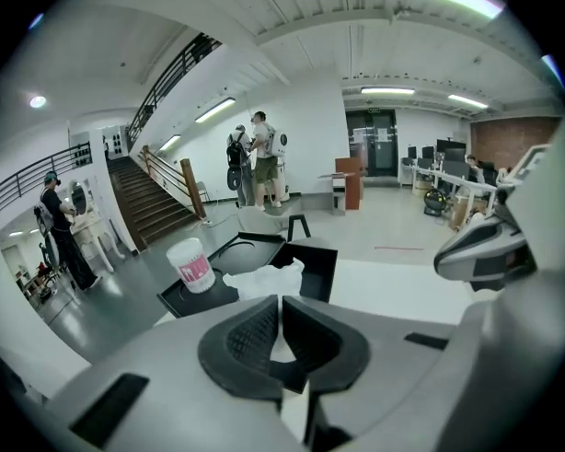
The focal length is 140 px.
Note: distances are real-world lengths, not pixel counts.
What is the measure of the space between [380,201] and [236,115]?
160.09 inches

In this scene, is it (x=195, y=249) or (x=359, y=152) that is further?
(x=359, y=152)

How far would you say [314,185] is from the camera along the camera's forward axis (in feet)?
9.630

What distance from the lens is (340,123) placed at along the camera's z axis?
2251 mm

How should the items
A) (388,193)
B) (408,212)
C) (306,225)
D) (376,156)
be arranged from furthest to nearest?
(376,156)
(388,193)
(408,212)
(306,225)

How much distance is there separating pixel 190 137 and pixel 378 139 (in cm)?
622.7

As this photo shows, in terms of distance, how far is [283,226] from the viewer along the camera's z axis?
1080 millimetres

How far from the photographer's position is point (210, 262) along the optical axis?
267mm

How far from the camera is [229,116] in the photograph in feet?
9.362

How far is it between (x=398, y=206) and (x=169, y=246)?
4.402 metres

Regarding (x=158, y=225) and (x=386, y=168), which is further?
(x=386, y=168)

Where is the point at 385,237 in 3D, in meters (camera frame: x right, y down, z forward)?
(1.391, 0.160, 1.642)

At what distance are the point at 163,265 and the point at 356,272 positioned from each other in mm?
2039

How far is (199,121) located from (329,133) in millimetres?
3041

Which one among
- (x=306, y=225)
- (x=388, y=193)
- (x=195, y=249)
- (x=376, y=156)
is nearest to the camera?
(x=195, y=249)

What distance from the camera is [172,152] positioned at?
396.3 centimetres

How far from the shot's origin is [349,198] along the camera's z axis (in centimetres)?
261.0

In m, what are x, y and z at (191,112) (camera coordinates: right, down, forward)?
(-2.313, -2.933, 2.593)

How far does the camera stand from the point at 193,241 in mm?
199

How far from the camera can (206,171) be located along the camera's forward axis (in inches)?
151.29

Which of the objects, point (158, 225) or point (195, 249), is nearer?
point (195, 249)

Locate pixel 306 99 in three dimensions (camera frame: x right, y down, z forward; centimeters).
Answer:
(49.9, -252.9, 220.6)

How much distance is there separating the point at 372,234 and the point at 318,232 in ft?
2.549
